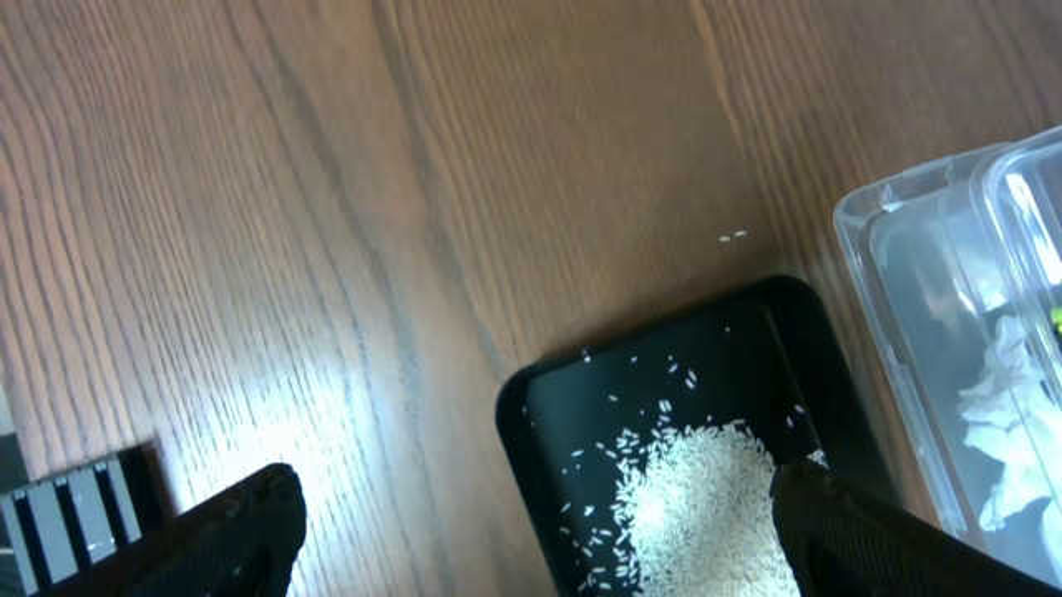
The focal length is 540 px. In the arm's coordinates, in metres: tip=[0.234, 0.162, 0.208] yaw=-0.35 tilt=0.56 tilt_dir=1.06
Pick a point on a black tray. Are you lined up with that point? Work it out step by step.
Black tray: at (754, 340)
Going straight down, the gripper lands at: (494, 395)
Offset right in the picture: about 0.154 m
Offset up in the picture: about 0.032 m
Picture right, in the arm's axes = (cos(yaw), sin(yaw)) = (cos(-0.35), sin(-0.35)) = (0.939, -0.343)
Picture up, in the arm's axes = (-sin(yaw), cos(yaw)) = (0.343, 0.939)
Move = offset right * picture right + offset up * picture up = 0.154 * (0.939, -0.343) + 0.032 * (0.343, 0.939) = (0.156, -0.023) m
New position = tip + move = (0.234, 0.162) + (0.156, -0.023) = (0.390, 0.139) m
Length of the move = sqrt(0.156^2 + (-0.023)^2) = 0.158 m
Lined up (within 0.02 m)? 0.158 >= 0.02, so no
